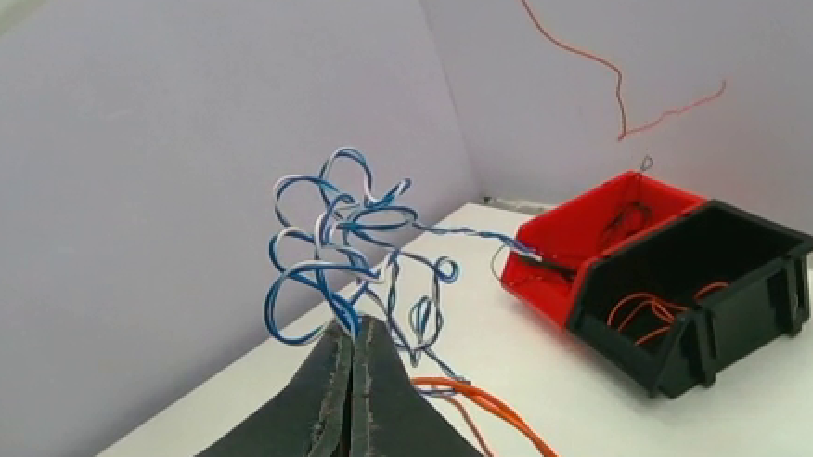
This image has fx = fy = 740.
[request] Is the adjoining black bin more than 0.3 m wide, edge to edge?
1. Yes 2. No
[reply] 2
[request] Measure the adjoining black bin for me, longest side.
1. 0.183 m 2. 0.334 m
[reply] 1
